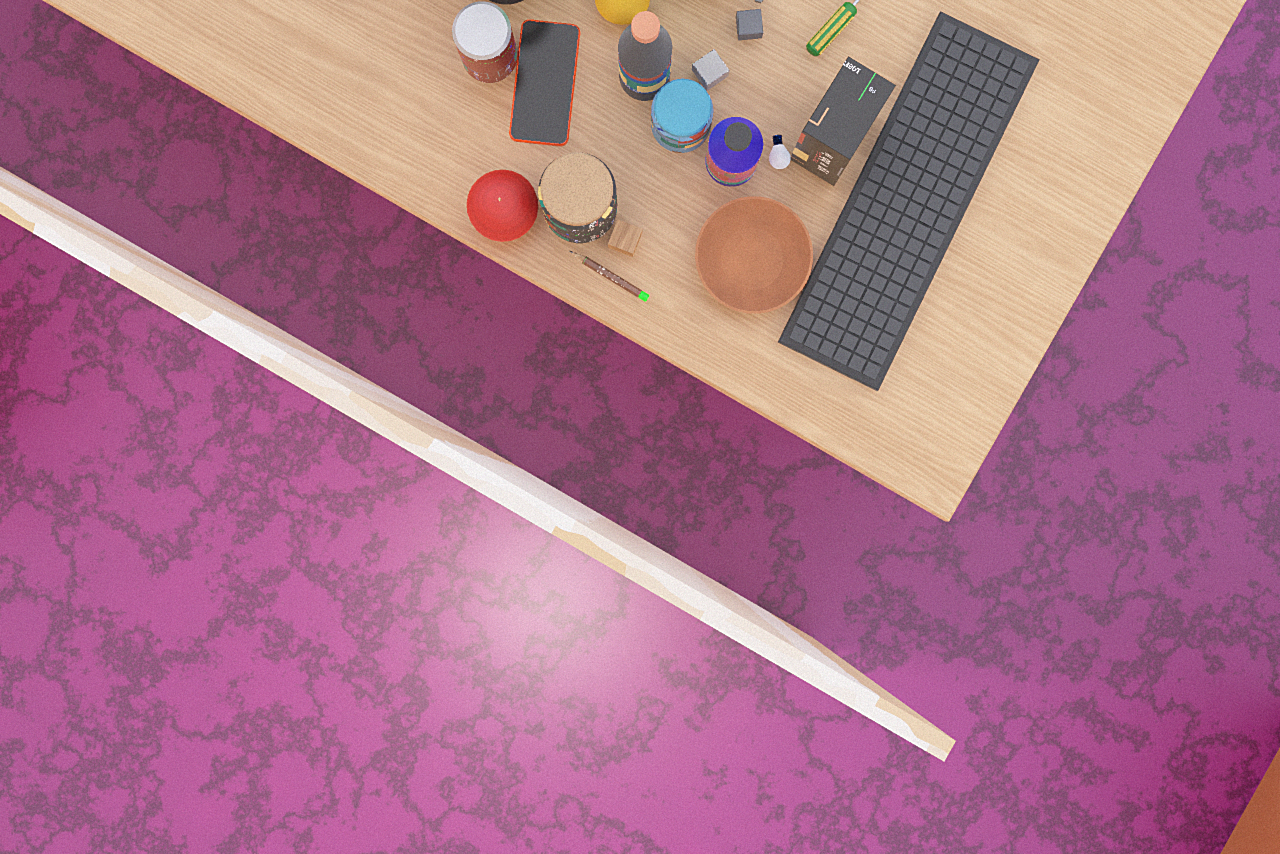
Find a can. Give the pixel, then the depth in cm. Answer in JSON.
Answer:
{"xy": [485, 41], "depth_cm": 209.0}

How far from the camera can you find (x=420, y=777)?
113.44 inches

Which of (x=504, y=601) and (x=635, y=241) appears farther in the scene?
(x=504, y=601)

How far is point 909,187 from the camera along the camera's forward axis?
2189 mm

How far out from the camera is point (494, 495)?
160.2 centimetres

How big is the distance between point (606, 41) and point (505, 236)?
0.270m

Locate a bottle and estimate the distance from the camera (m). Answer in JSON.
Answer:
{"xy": [644, 57], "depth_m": 2.043}

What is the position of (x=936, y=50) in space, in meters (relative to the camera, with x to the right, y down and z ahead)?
(0.347, -0.441, 2.199)

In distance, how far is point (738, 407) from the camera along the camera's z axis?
114.46 inches

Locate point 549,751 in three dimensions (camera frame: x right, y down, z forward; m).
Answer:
(-0.139, 0.498, 2.883)

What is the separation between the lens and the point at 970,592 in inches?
114.00

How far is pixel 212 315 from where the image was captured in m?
1.608

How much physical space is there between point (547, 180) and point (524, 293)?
0.847 metres

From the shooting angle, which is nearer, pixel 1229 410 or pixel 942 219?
pixel 942 219

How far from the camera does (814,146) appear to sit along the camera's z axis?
2.075 metres

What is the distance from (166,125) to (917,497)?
4.605 ft

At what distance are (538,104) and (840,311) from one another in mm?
429

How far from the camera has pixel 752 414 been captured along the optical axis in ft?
9.537
